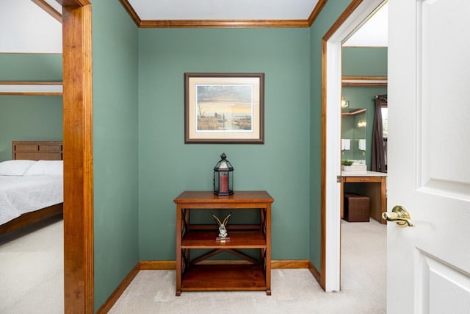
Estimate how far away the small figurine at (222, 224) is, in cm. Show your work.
Edges: (230, 213), (219, 238)
Actual size ≈ 25.6 cm
Size in pixels = √((230 − 219)² + (238 − 213)²) = 27 px
Focal length ≈ 260 px
Distance = focal length × actual size / size in pixels = 260 × 25.6 / 27 = 246.5 cm
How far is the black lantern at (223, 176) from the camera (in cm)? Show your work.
Edges: (223, 152), (223, 195)
Actual size ≈ 39.4 cm
Size in pixels = 195 − 152 = 43 px
Distance = focal length × actual size / size in pixels = 260 × 39.4 / 43 = 238.2 cm
